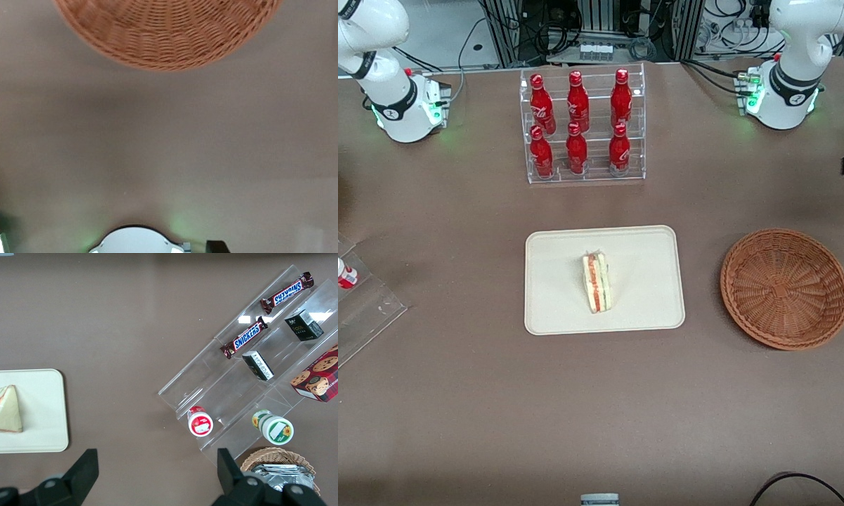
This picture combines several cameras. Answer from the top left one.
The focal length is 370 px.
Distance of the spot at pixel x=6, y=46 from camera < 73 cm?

yes

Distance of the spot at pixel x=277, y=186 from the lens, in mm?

Its depth is about 661 mm.

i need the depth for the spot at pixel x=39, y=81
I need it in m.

The spot at pixel x=39, y=81 sits about 0.543 m away.

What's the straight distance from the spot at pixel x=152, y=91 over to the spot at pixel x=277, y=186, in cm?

Estimated: 28.0 cm.

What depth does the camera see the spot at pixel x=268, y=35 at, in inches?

About 20.7 in.

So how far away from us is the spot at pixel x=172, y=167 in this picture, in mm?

Approximately 633 mm.

